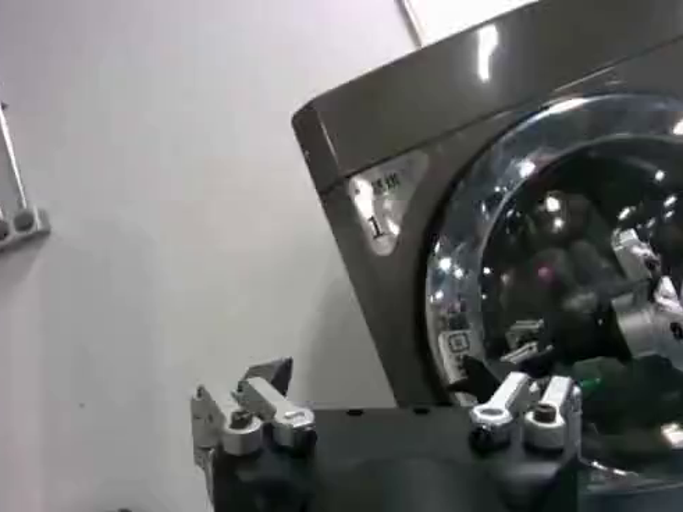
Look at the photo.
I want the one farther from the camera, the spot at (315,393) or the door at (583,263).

The spot at (315,393)

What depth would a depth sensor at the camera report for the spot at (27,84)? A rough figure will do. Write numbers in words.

Five feet

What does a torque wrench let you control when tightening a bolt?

How tightly it's turned (the torque)

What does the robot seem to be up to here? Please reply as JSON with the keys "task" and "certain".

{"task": "approaching the round door of a front-loading laundry machine, perhaps to open or close it", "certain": false}

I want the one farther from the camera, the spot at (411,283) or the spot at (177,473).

The spot at (177,473)

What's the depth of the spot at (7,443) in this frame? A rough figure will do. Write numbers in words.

Five feet

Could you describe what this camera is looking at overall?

A tilted view shows a dark grey front-loading machine, apparently a washer or dryer, with a round, shiny glass door, standing against a plain pale wall. A black gripper with silver metal linkages reaches in from the bottom edge. The glass reflects many bright lights and parts of the robot's own hardware.

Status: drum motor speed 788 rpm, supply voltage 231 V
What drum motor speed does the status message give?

788 rpm

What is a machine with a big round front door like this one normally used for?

Washing or drying clothes

